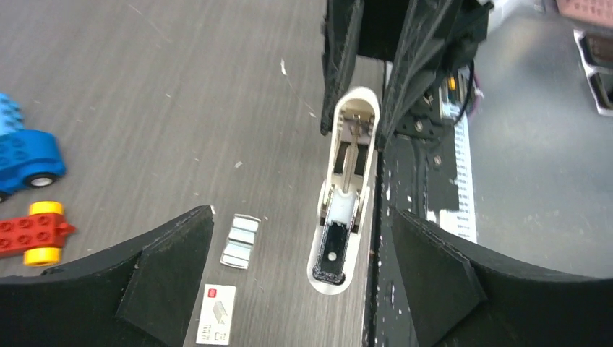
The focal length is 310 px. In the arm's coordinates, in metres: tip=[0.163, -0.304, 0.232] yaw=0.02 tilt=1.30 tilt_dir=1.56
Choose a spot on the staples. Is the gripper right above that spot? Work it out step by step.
Staples: pixel (241, 241)
Going straight down, the gripper lands at: (280, 272)
Error right in the picture ~ -0.045 m
Error up in the picture ~ 0.030 m
Picture right, in the arm's axes = (cos(yaw), sin(yaw)) = (cos(0.02), sin(0.02)) = (1.000, 0.020)
Picture up, in the arm's axes = (-sin(yaw), cos(yaw)) = (-0.020, 1.000)
Move = error right * picture right + error up * picture up = -0.045 * (1.000, 0.020) + 0.030 * (-0.020, 1.000) = (-0.046, 0.029) m
New position = tip + move = (0.163, -0.304) + (-0.046, 0.029) = (0.117, -0.275) m
Length of the move = sqrt((-0.046)**2 + 0.029**2) = 0.054 m
Lined up (within 0.02 m)? 0.054 >= 0.02, so no
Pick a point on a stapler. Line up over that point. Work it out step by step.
Stapler: pixel (341, 191)
Going straight down, the gripper lands at: (280, 272)
Error right in the picture ~ 0.023 m
Error up in the picture ~ 0.017 m
Picture right, in the arm's axes = (cos(yaw), sin(yaw)) = (cos(0.02), sin(0.02)) = (1.000, 0.020)
Picture up, in the arm's axes = (-sin(yaw), cos(yaw)) = (-0.020, 1.000)
Move = error right * picture right + error up * picture up = 0.023 * (1.000, 0.020) + 0.017 * (-0.020, 1.000) = (0.023, 0.017) m
New position = tip + move = (0.163, -0.304) + (0.023, 0.017) = (0.186, -0.287) m
Length of the move = sqrt(0.023**2 + 0.017**2) = 0.029 m
Already lined up (within 0.02 m)? 0.029 >= 0.02, so no
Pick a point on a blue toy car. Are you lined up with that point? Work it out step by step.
Blue toy car: pixel (25, 155)
Going straight down, the gripper lands at: (280, 272)
Error right in the picture ~ -0.270 m
Error up in the picture ~ 0.106 m
Picture right, in the arm's axes = (cos(yaw), sin(yaw)) = (cos(0.02), sin(0.02)) = (1.000, 0.020)
Picture up, in the arm's axes = (-sin(yaw), cos(yaw)) = (-0.020, 1.000)
Move = error right * picture right + error up * picture up = -0.270 * (1.000, 0.020) + 0.106 * (-0.020, 1.000) = (-0.272, 0.101) m
New position = tip + move = (0.163, -0.304) + (-0.272, 0.101) = (-0.109, -0.203) m
Length of the move = sqrt((-0.272)**2 + 0.101**2) = 0.290 m
Lined up (within 0.02 m)? 0.290 >= 0.02, so no
